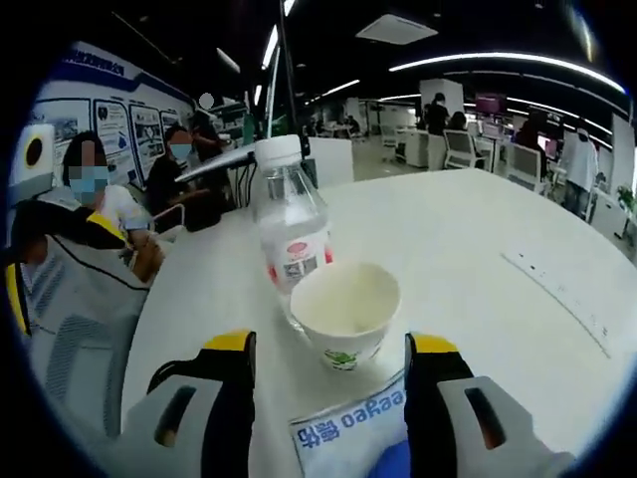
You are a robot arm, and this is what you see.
- Where along the depth axis is the surface at (258, 273), counting from the camera?
- I'd estimate 28.8 cm.
- Which lies at a shorter distance from the camera: the surface at (310, 392) or the surface at (336, 176)?
- the surface at (310, 392)
- From where the camera is, is the surface at (392, 260) the more distant one compared to the surface at (320, 419)? Answer yes or no.
- Yes
- What is the distance between the camera and the surface at (272, 236)?
- The camera is 14.1 cm from the surface at (272, 236).
- How far off is the surface at (268, 120) from the surface at (392, 260)?
- ~38.2 cm
- In three-dimensional space, how far apart are the surface at (310, 392) and the surface at (320, 419)?
- Roughly 3.9 cm.
